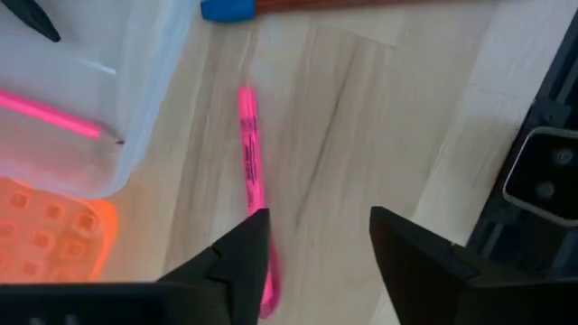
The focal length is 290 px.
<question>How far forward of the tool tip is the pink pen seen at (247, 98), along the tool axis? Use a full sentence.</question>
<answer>For the fingertips to be even with the pink pen seen at (247, 98), the arm must advance 2.4 in.</answer>
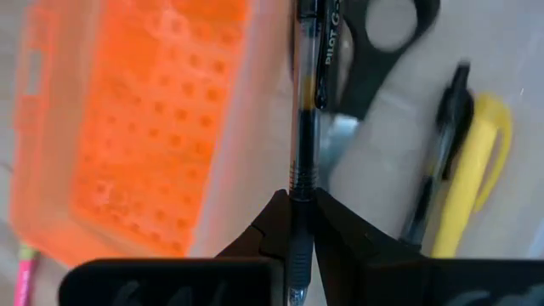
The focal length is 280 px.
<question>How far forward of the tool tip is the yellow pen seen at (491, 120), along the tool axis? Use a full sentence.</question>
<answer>For the fingertips to be even with the yellow pen seen at (491, 120), the arm must advance 1.0 in.</answer>
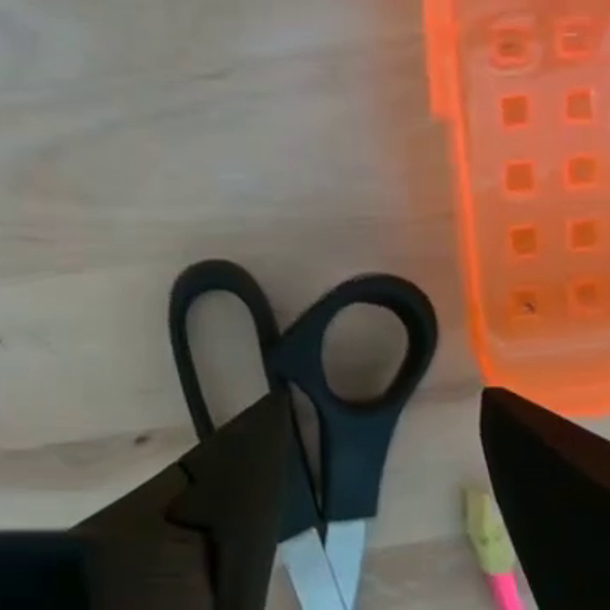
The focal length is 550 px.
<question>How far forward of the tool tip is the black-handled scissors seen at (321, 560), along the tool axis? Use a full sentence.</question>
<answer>For the fingertips to be even with the black-handled scissors seen at (321, 560), the arm must advance 1.2 in.</answer>
